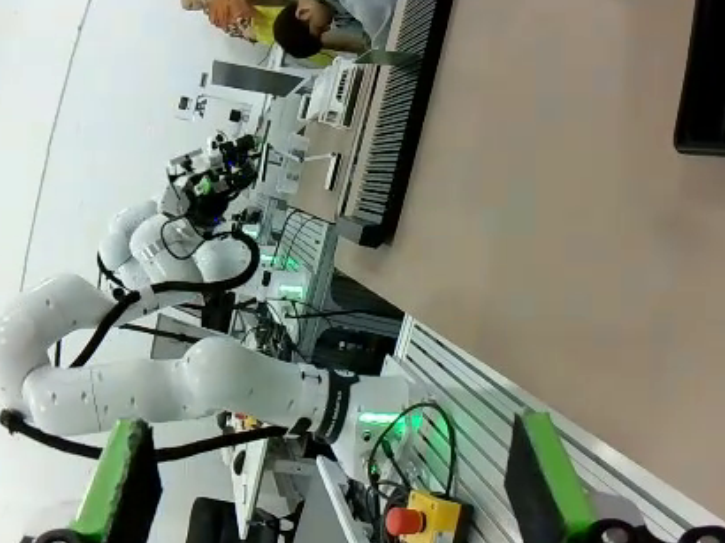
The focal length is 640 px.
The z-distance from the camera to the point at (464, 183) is 72.3 cm.
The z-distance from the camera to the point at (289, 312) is 216.8 cm.
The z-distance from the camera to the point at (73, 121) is 482.8 cm.
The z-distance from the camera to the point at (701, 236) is 35.0 cm.
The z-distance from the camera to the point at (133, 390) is 94.7 cm.
